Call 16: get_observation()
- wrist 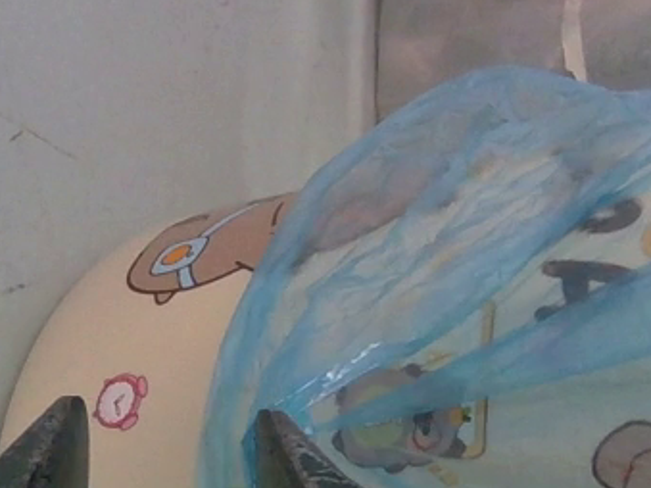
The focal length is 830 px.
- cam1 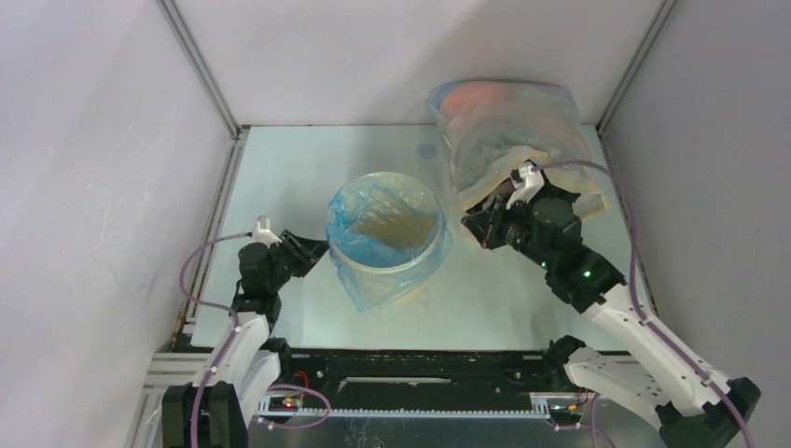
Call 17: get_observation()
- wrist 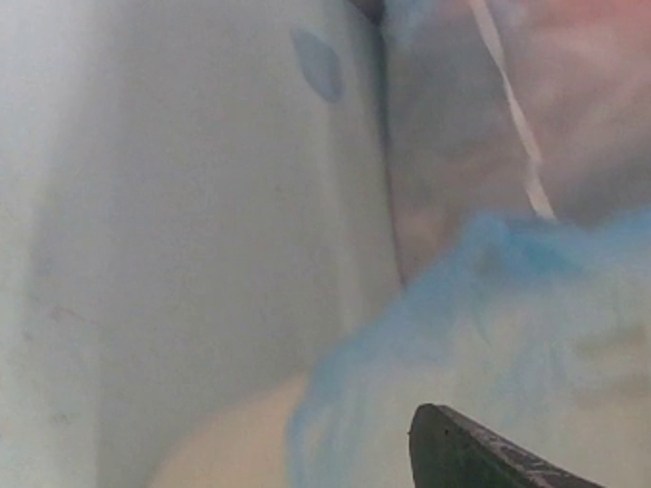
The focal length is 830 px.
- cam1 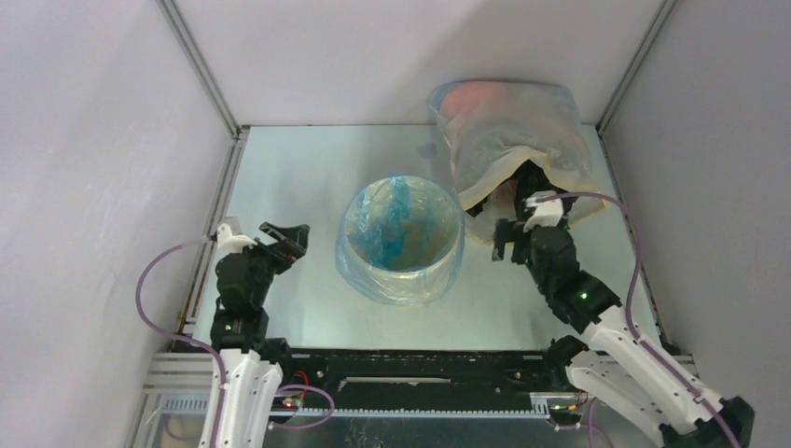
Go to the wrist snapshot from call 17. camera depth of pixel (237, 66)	54.8 cm.
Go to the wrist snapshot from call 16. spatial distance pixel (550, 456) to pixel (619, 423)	1.3 cm.
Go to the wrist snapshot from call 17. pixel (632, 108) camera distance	54.1 cm.
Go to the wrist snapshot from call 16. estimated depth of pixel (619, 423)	14.9 cm.
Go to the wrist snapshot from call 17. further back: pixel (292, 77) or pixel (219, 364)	Pixel (292, 77).
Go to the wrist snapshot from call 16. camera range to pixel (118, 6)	30.6 cm.
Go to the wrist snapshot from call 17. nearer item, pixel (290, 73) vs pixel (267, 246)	Pixel (267, 246).
